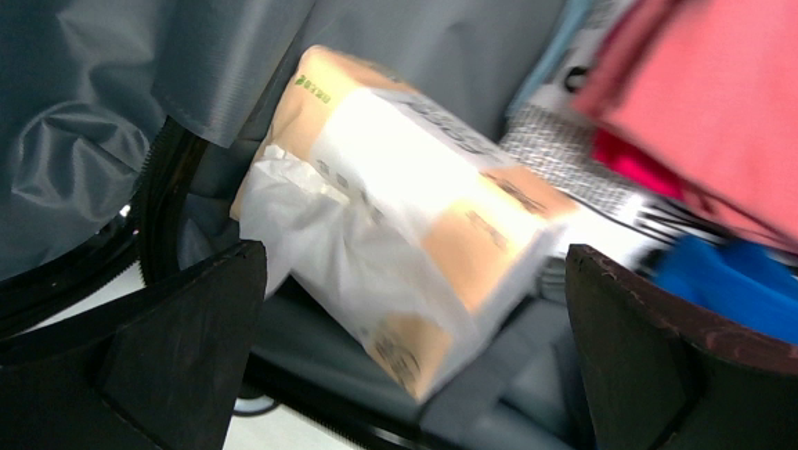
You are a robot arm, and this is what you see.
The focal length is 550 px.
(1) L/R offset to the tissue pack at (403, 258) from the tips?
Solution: left by 7 mm
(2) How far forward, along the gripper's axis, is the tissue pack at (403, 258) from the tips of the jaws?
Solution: around 36 mm
